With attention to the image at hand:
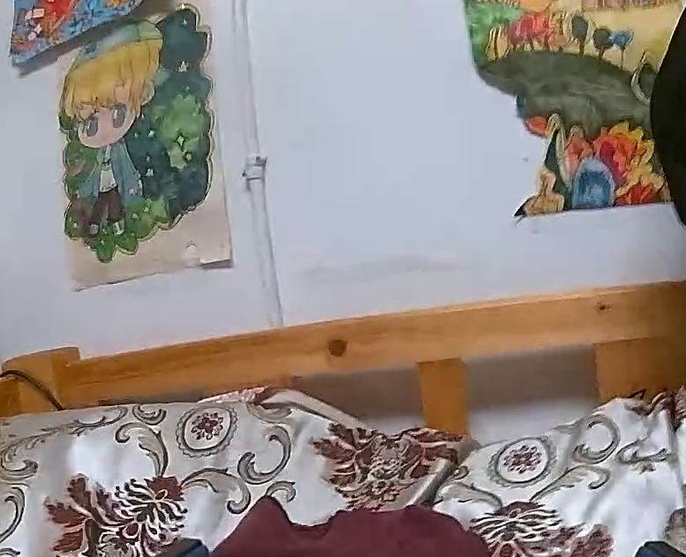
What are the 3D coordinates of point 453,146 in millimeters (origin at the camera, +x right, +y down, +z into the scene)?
(125, -155, 750)

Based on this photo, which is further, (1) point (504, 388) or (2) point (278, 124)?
(2) point (278, 124)

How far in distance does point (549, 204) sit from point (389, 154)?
19.5 cm

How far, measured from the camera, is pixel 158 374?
78.5cm

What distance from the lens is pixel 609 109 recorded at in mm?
696

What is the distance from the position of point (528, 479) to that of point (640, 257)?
30.2 cm

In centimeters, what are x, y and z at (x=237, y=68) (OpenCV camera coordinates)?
(-14.0, -27.5, 81.9)

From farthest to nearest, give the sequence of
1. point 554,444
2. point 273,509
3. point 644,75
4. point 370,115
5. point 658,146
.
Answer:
1. point 370,115
2. point 644,75
3. point 554,444
4. point 273,509
5. point 658,146

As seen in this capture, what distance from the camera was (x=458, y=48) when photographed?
74.2 cm

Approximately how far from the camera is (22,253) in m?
0.92

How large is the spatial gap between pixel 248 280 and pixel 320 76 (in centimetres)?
26.9

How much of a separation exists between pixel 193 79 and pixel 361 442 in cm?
51.4

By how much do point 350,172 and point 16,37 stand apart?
0.62m

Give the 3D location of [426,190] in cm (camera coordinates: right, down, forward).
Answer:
(9.6, -10.4, 76.1)

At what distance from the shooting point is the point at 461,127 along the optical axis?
74.7cm

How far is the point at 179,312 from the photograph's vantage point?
849mm

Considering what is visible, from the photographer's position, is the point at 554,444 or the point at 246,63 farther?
the point at 246,63

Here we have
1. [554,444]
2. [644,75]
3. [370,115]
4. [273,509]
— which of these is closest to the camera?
[273,509]

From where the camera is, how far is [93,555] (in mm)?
492

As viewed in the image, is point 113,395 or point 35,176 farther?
point 35,176

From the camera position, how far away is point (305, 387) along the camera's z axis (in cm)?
74.6

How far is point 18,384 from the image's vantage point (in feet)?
2.69

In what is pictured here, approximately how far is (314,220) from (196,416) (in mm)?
272
